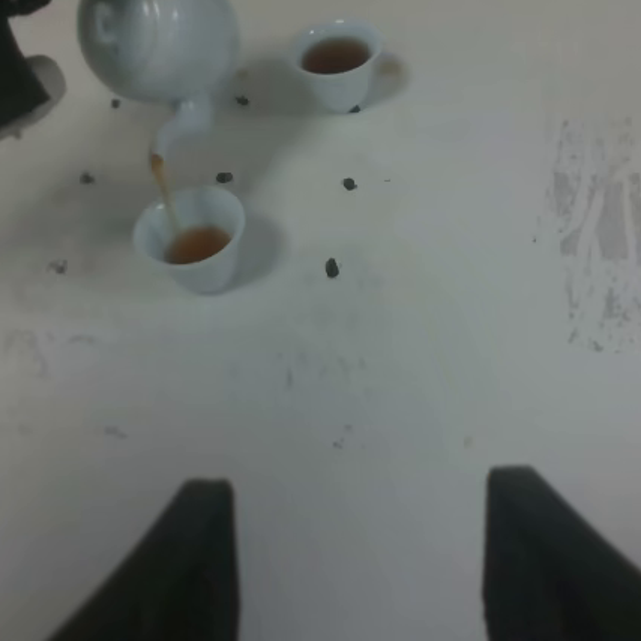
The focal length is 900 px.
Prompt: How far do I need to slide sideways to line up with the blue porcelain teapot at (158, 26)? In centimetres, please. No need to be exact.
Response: 7cm to the left or so.

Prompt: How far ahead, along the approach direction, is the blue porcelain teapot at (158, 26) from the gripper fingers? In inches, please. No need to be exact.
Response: Roughly 13in ahead of the tips.

